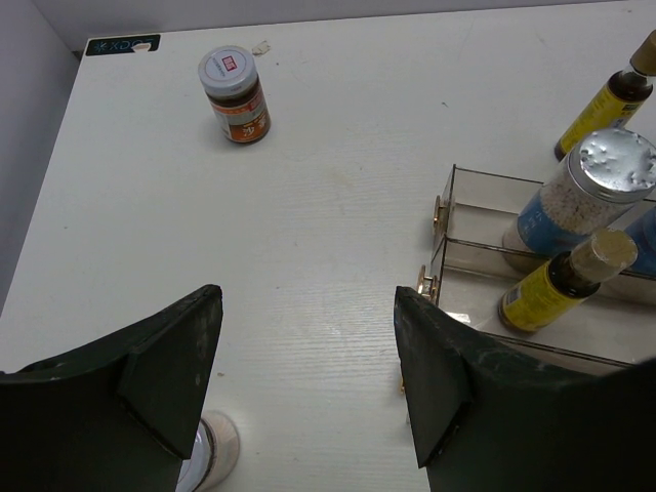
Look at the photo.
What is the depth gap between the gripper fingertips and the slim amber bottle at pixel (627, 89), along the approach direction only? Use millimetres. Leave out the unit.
257

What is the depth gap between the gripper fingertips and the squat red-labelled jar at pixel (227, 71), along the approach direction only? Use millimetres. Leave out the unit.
330

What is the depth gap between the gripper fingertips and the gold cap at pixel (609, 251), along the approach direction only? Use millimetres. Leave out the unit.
77

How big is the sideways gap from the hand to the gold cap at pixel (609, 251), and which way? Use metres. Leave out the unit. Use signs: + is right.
+0.186

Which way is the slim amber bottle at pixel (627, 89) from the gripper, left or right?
right

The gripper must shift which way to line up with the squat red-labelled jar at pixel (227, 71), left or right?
left

